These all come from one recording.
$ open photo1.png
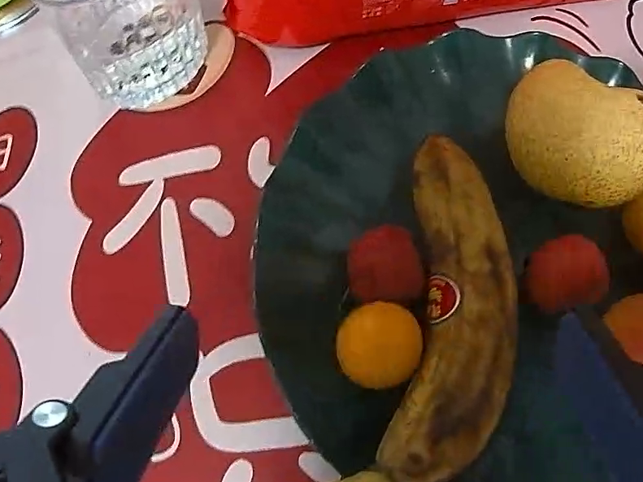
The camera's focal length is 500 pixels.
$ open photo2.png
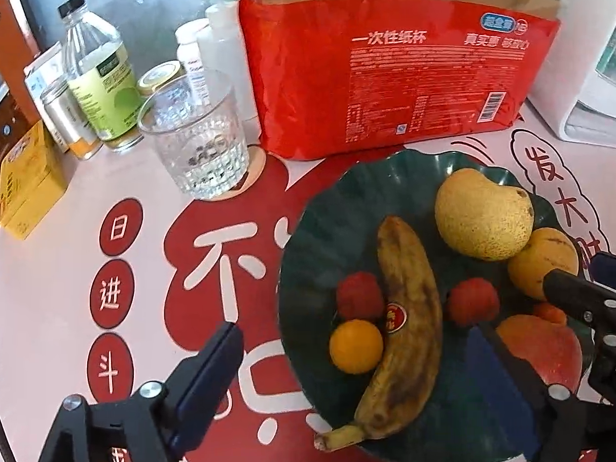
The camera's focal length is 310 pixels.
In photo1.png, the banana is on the right.
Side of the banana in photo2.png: right.
